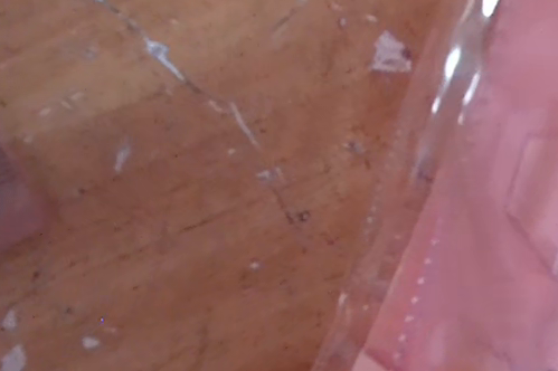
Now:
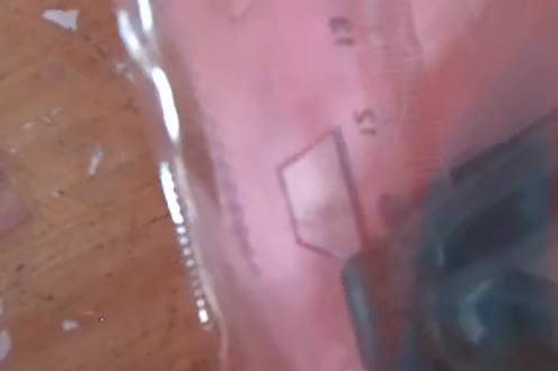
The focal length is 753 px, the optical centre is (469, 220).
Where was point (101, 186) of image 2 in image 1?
[127, 186]
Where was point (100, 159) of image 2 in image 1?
[127, 154]
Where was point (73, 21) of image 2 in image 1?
out of view
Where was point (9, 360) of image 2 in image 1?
out of view
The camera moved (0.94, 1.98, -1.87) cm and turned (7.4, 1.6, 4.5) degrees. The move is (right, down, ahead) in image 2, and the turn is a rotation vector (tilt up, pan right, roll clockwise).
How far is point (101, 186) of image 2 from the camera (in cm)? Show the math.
In image 1: (127, 186)
Lens distortion: small
With the camera's turn undone = (127, 186) rotated by (-7.4, -1.6, -4.5) degrees = (102, 312)
Shift in y = 312 - 186 = 126 px
Pixels from centre = 312 - 220 = 92 px
Depth = (focal length * move down - pixels from centre * move ahead) / shift = (753 * 1.98 - 92 * (-1.87)) / 126 = (1490.94 - (-172.04)) / 126 = 1662.98 / 126 = 13.2 cm
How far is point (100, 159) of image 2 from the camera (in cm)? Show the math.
In image 1: (127, 154)
Lens distortion: small
With the camera's turn undone = (127, 154) rotated by (-7.4, -1.6, -4.5) degrees = (101, 279)
Shift in y = 279 - 159 = 120 px
Pixels from centre = 279 - 220 = 59 px
Depth = (focal length * move down - pixels from centre * move ahead) / shift = (753 * 1.98 - 59 * (-1.87)) / 120 = (1490.94 - (-110.33)) / 120 = 1601.27 / 120 = 13.3 cm
